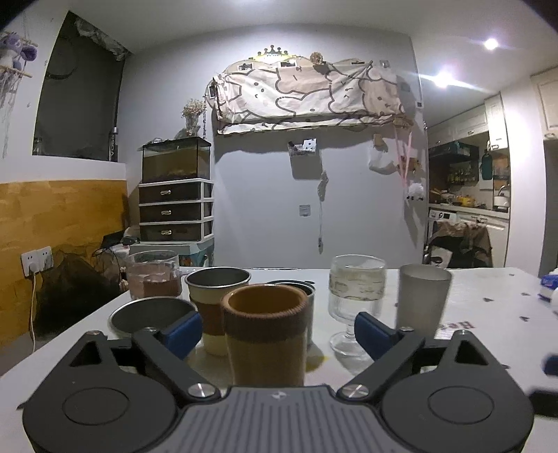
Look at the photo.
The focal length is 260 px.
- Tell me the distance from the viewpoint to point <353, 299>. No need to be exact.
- 30 cm
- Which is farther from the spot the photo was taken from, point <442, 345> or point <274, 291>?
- Point <274, 291>
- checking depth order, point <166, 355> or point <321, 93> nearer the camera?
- Point <166, 355>
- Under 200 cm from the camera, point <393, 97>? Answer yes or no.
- Yes
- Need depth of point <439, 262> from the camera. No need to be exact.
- 120 cm
